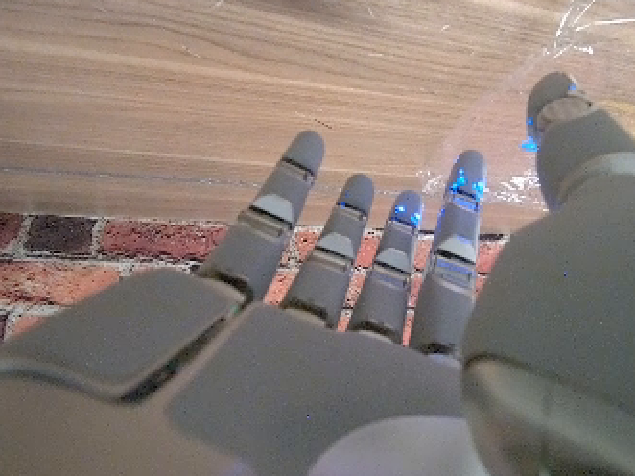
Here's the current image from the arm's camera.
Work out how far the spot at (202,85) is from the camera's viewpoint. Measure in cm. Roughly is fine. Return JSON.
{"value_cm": 30}
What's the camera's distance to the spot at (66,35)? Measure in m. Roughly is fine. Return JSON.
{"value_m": 0.26}
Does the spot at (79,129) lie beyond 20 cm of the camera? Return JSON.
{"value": true}
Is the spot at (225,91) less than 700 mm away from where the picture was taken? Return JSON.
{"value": true}
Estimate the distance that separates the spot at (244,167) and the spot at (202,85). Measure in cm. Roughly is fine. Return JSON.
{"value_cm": 17}
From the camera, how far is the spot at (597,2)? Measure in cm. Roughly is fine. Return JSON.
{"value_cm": 18}
